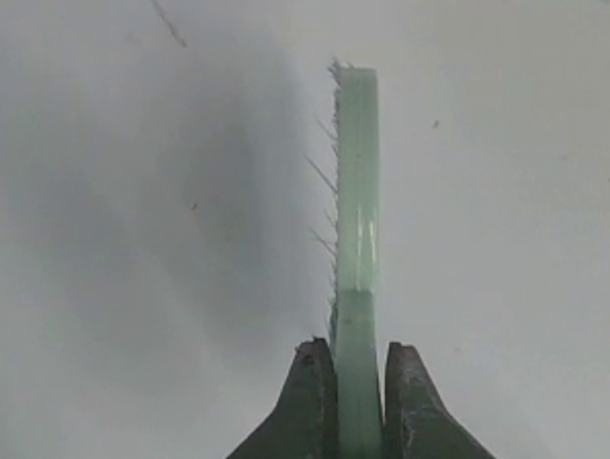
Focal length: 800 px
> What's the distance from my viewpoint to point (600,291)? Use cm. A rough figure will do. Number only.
34
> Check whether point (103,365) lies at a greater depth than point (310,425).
Yes
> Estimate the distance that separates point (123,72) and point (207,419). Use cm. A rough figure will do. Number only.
16
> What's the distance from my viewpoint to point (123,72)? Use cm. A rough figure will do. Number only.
36
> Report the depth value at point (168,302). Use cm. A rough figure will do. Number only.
38
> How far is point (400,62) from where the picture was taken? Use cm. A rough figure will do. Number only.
34
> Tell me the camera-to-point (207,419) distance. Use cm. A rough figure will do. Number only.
38
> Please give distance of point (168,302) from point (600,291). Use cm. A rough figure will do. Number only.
20
